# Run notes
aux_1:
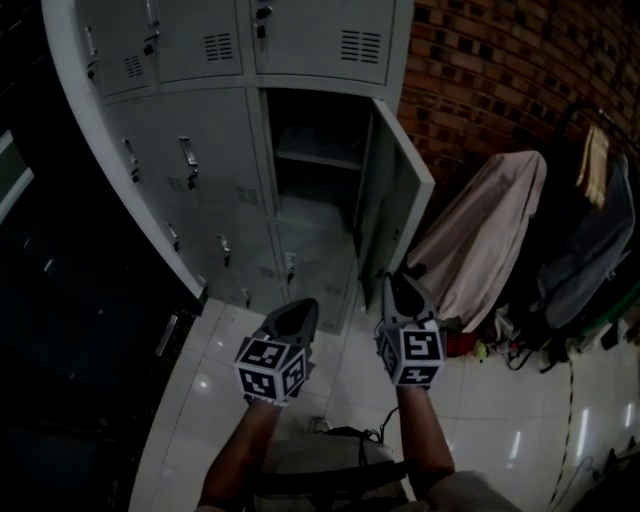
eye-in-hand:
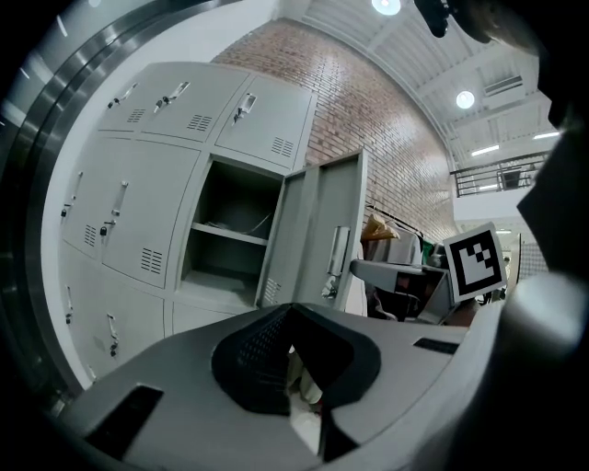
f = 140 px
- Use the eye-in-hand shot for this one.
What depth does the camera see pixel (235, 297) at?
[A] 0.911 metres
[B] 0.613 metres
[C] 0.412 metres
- C
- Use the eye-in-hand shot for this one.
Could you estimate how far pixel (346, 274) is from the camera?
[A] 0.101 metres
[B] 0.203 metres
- B
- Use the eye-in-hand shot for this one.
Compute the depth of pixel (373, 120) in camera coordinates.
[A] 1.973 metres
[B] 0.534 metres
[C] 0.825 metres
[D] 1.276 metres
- D
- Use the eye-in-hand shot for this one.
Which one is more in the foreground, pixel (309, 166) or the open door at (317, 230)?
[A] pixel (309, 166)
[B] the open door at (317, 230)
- B
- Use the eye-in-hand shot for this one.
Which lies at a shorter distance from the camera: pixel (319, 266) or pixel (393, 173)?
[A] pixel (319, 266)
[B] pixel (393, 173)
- A
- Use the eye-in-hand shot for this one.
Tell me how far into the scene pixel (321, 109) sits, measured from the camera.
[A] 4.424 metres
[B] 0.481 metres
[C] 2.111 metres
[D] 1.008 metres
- D
